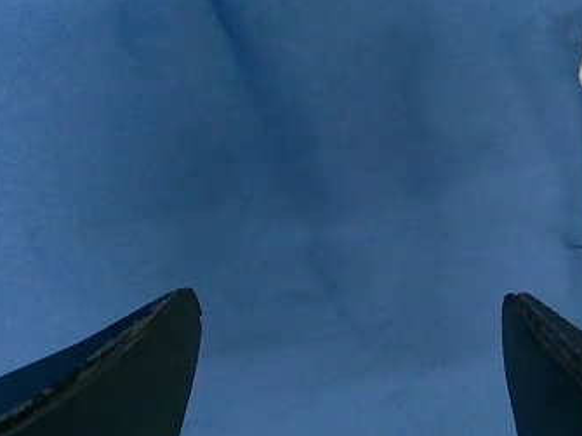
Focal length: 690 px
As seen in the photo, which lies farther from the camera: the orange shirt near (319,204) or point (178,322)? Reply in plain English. I don't see the orange shirt anywhere in the frame.
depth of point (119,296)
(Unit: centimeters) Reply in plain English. Point (119,296) sits about 19.1 cm away.
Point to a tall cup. This image doesn't seem to have a tall cup in it.
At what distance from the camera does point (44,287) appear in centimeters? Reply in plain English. Looks like 19.0 cm.
